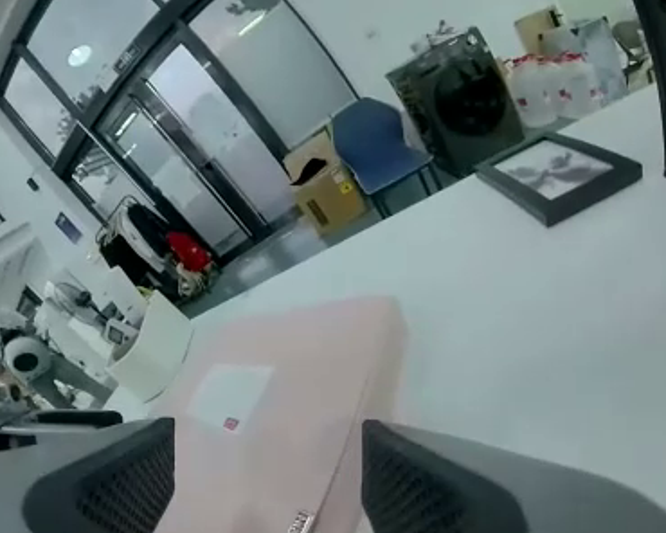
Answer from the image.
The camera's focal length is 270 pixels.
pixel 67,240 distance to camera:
276cm.
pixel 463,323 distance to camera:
19cm.
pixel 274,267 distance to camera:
253cm.
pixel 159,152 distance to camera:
267cm.
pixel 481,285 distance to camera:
21cm.
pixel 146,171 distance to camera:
276cm.
